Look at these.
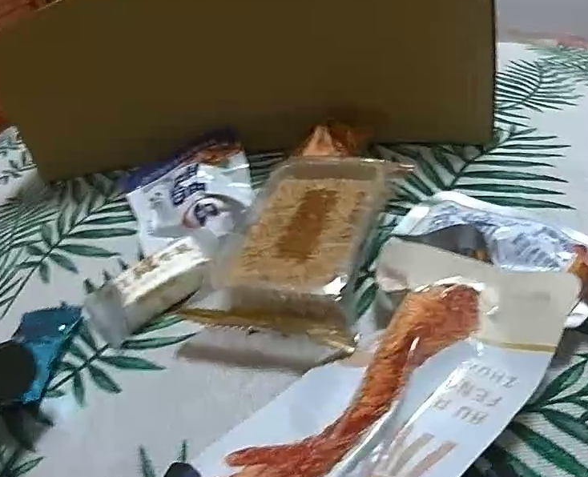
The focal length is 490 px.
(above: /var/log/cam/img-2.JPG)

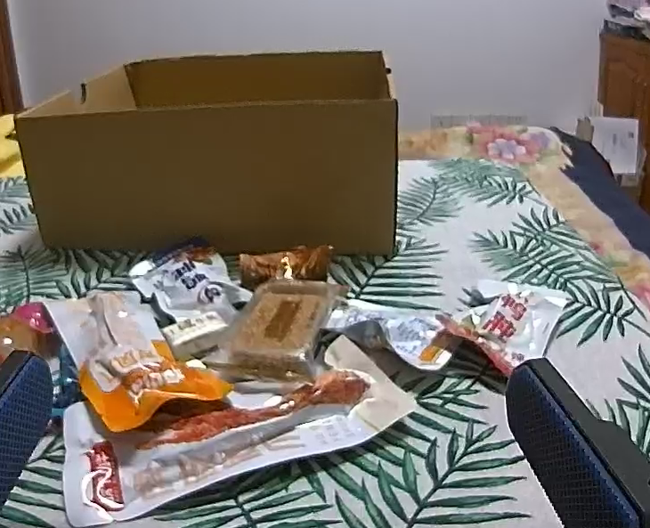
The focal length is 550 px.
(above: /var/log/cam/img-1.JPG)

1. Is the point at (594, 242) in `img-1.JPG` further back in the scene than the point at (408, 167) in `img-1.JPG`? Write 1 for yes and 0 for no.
1
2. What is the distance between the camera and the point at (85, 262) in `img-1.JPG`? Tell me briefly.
The point at (85, 262) in `img-1.JPG` sits about 42.5 cm away.
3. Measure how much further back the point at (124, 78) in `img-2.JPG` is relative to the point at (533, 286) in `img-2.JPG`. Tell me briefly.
Around 12.8 cm deeper.
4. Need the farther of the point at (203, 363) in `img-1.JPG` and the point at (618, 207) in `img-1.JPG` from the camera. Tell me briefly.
I think the point at (618, 207) in `img-1.JPG`.
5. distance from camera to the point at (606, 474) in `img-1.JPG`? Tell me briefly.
It's about 7.5 cm away.
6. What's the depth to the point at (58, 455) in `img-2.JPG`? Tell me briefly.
It's 14.4 cm away.
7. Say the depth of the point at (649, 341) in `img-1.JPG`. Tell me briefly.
I'd say 31.1 cm.
